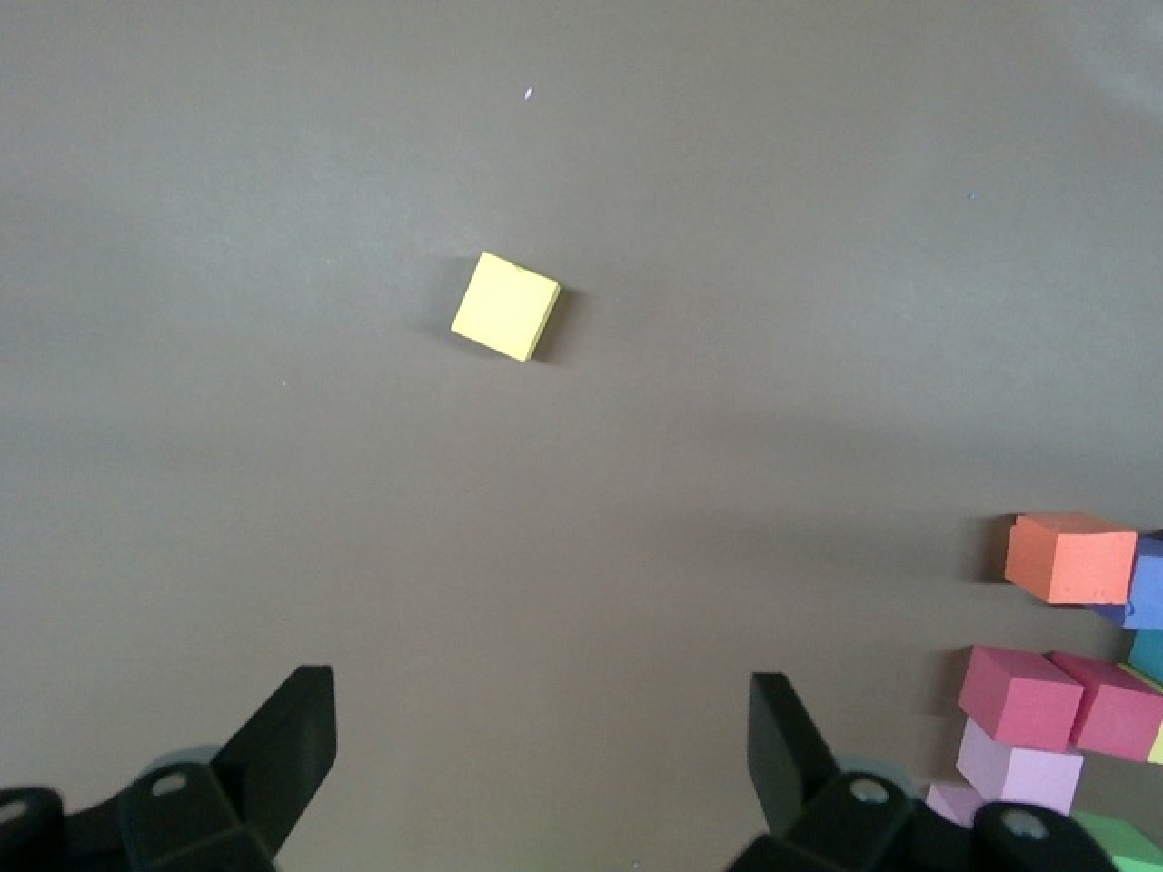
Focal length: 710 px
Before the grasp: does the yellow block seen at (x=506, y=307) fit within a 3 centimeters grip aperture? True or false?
false
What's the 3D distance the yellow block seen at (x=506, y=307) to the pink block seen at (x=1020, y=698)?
51.9 centimeters
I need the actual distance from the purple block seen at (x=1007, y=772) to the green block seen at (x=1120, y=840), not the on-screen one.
15.8 centimeters
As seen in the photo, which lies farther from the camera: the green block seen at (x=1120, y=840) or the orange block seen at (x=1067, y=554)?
the green block
